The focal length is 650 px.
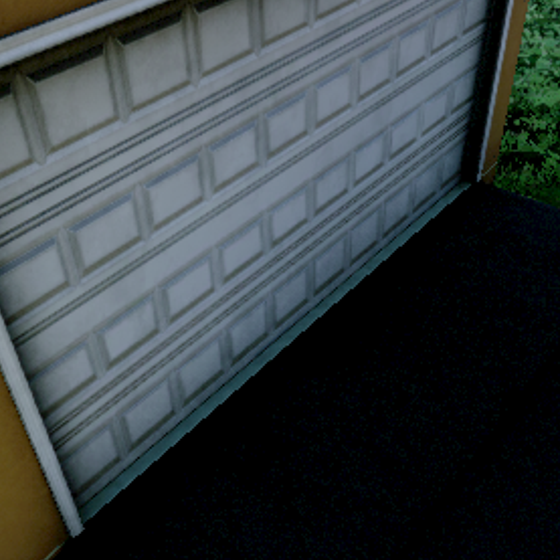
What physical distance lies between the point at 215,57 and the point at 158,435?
2239 mm

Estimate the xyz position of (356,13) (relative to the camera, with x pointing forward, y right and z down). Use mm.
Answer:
(4463, 403, -1598)

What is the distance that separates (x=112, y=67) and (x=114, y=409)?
182 cm

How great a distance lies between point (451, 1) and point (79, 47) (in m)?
3.51

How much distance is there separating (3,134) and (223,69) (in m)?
1.37

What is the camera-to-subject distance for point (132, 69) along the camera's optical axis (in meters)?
3.07

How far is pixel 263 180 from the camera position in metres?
4.18

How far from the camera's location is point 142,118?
3.20 m

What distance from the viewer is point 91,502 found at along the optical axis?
12.0 ft

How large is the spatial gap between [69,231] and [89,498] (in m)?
1.70

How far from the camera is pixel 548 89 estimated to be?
956 cm

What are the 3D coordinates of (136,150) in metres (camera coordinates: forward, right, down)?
(3.22, -0.73, -0.61)

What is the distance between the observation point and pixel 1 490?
291 centimetres

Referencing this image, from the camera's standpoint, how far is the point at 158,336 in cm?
377

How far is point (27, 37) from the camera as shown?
2.43 m

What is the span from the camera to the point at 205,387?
4.33 metres

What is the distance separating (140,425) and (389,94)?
2998mm

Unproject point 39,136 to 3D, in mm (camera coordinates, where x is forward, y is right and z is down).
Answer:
(2735, -1042, -597)
